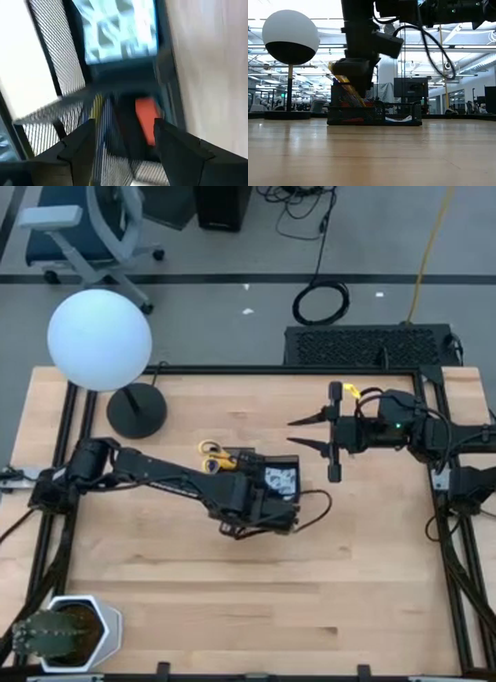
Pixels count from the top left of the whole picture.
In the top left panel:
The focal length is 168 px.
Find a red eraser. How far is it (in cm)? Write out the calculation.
Pixel: (146, 119)
Opposite edges: (140, 124), (160, 116)
Apparent size = √((160 − 140)² + (124 − 116)²) = 22 px
True size ≈ 2.2 cm
Depth = focal length × true size / apparent size = 168 × 2.2 / 22 = 16.8 cm
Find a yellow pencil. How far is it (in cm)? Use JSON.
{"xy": [95, 105], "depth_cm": 15.0}
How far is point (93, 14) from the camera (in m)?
0.163
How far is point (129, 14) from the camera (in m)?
0.145
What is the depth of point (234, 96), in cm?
12.9
